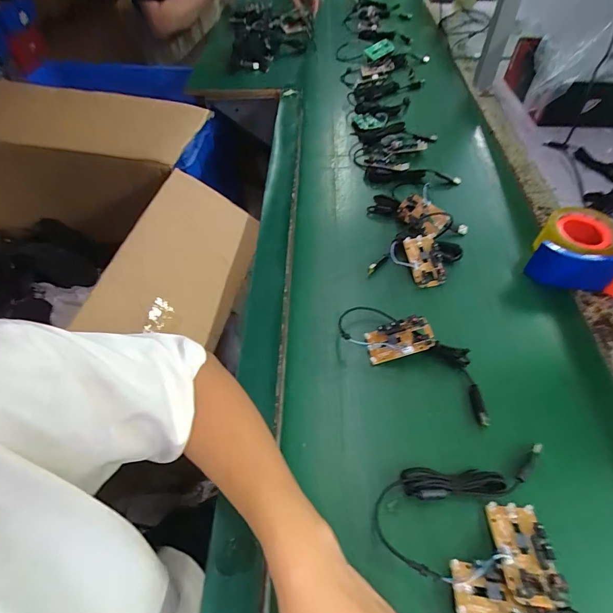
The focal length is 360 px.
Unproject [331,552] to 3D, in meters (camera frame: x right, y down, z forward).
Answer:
(0.020, 0.193, 0.278)

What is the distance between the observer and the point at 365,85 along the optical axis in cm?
90.5

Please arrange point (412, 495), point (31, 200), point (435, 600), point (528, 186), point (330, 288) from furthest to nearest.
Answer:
1. point (31, 200)
2. point (528, 186)
3. point (330, 288)
4. point (412, 495)
5. point (435, 600)

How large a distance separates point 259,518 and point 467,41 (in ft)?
4.316

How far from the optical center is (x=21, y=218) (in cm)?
85.1

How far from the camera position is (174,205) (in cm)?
61.6

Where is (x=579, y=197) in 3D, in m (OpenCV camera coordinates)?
(0.494, -0.196, 0.643)

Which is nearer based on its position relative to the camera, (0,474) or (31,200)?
(0,474)

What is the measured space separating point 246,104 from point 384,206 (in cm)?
64.2

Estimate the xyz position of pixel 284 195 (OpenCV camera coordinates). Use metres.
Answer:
(-0.039, -0.198, 0.650)

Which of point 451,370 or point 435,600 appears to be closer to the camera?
point 435,600

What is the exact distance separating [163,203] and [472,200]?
54.2cm

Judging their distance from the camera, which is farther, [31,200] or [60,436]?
[31,200]

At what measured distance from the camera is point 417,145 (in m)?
0.735

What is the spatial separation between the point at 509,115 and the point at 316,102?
0.453 metres

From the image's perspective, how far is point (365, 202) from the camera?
64.4cm

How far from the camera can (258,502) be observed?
0.975ft

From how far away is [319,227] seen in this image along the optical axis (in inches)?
24.87

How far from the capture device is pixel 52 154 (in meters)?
0.711

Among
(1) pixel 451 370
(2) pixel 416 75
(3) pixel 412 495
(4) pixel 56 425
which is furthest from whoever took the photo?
(2) pixel 416 75

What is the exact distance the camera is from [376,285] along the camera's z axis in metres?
0.541

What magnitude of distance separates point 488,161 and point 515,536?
66.0 centimetres

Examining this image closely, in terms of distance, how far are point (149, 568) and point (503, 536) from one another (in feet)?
1.047
